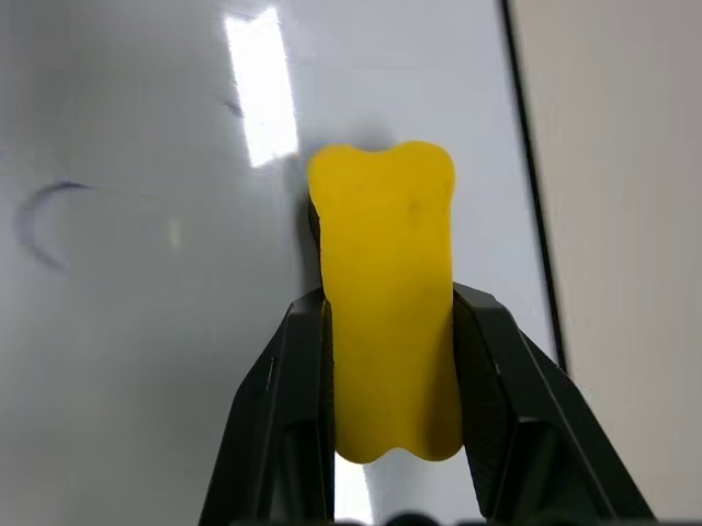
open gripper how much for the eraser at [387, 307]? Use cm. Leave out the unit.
2.5
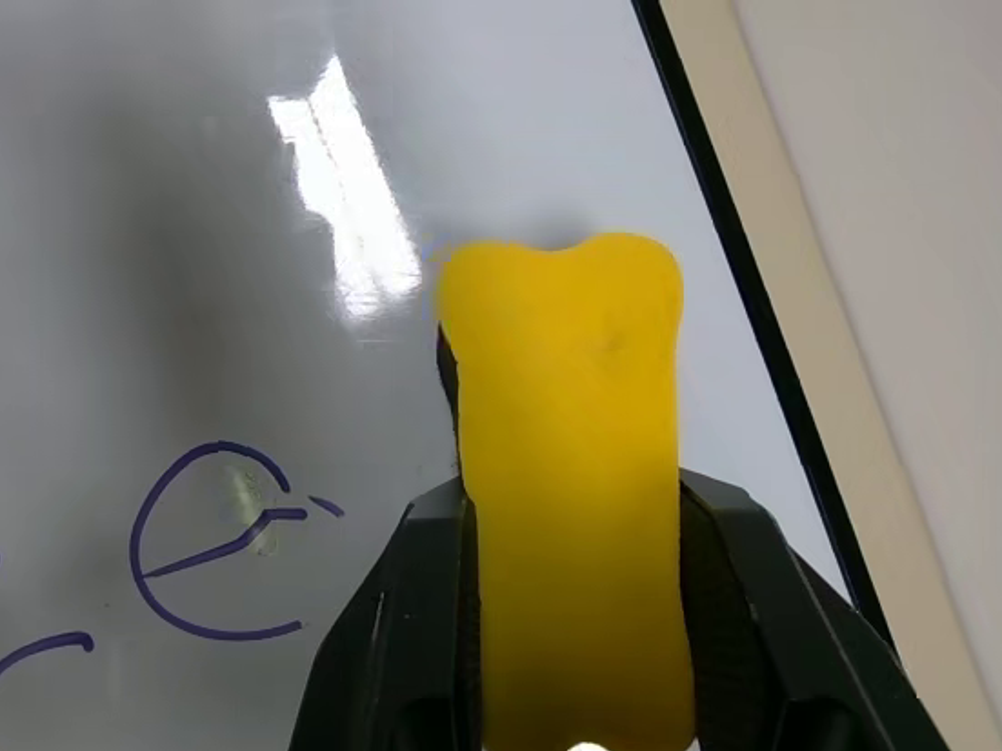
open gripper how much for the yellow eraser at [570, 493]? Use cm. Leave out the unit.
2.5
